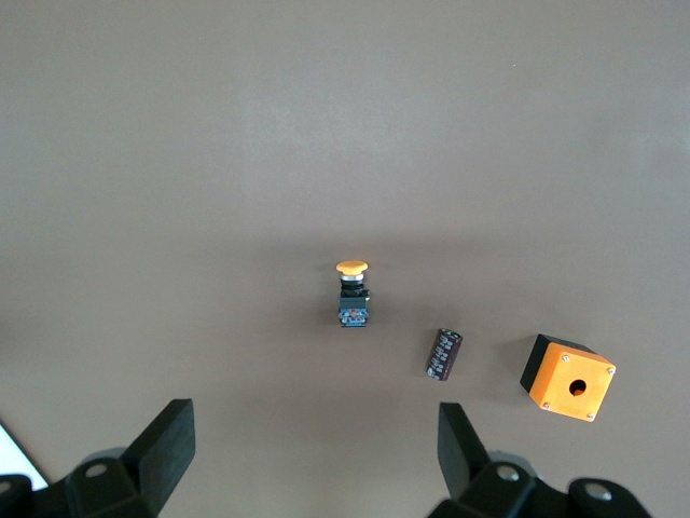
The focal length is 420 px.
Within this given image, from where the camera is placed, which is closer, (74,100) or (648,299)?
(74,100)

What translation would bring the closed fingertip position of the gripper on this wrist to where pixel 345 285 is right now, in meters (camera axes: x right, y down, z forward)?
(0.008, -0.029, 0.356)

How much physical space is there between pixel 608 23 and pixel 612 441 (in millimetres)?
544

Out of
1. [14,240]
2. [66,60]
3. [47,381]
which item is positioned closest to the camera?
[66,60]

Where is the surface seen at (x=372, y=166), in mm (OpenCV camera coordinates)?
(30, -115, 510)

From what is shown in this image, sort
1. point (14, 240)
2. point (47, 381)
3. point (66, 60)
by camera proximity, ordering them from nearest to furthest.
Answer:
point (66, 60), point (14, 240), point (47, 381)

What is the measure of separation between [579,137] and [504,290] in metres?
0.207

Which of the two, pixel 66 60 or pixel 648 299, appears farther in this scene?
pixel 648 299

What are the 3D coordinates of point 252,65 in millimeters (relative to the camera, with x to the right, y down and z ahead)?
(-112, -230, 488)

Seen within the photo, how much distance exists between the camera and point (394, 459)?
58.7 cm

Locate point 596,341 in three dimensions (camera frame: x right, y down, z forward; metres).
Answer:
(0.332, 0.108, 0.552)

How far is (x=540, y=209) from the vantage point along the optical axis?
519 mm

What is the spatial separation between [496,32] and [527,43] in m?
0.039

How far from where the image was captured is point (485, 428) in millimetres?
578

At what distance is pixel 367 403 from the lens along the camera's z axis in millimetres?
570

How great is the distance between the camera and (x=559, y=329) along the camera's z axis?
1.801 ft

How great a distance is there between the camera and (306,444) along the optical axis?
1.911ft

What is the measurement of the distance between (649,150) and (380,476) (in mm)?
555

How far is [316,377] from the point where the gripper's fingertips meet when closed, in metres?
0.412

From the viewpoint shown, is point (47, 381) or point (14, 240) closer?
point (14, 240)

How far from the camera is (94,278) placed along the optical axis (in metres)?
0.538

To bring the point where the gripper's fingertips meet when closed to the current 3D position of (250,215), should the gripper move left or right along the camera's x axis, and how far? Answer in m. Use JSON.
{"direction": "left", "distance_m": 0.110}

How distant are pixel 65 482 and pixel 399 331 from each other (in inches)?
18.42

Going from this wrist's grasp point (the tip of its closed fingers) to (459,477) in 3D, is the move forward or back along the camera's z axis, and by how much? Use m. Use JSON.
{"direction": "back", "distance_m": 0.044}

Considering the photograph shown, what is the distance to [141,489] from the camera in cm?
11.5

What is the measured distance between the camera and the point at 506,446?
58.3 centimetres

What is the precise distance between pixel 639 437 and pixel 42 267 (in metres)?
0.841
